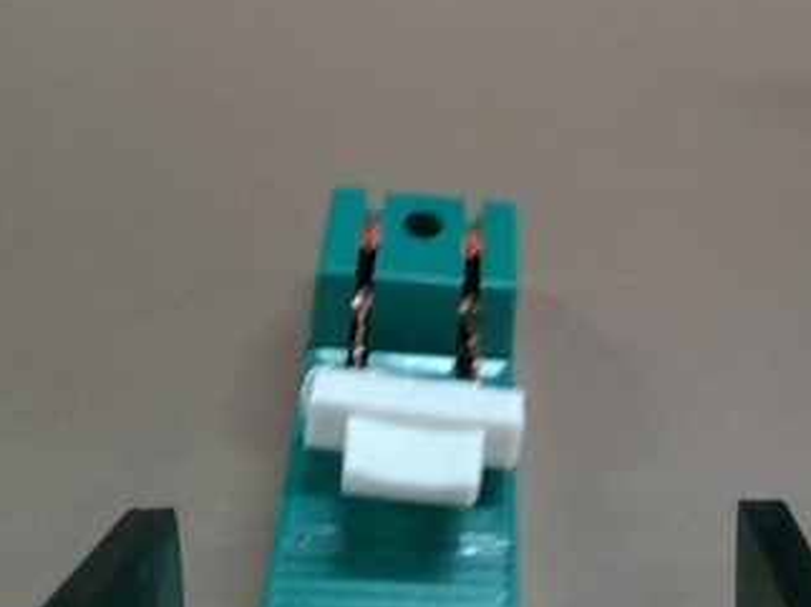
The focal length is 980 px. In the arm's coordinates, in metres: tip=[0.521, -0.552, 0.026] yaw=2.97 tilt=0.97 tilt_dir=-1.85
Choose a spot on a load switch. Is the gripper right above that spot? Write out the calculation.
Load switch: at (396, 489)
Where the gripper would land: (463, 528)
Error right in the picture ≈ -0.012 m
Error up in the picture ≈ 0.000 m
Picture right, in the arm's axes = (cos(yaw), sin(yaw)) = (cos(2.97), sin(2.97)) = (-0.985, 0.171)
Picture up, in the arm's axes = (-sin(yaw), cos(yaw)) = (-0.171, -0.985)
Move = error right × picture right + error up × picture up = -0.012 × (-0.985, 0.171) + 0.000 × (-0.171, -0.985) = (0.012, -0.002) m
Target = tip + move = (0.521, -0.552) + (0.012, -0.002) = (0.533, -0.554) m
Distance to move = √(0.012² + (-0.002)²) = 0.012 m
Lined up (within 0.02 m)? 0.012 < 0.02, so yes
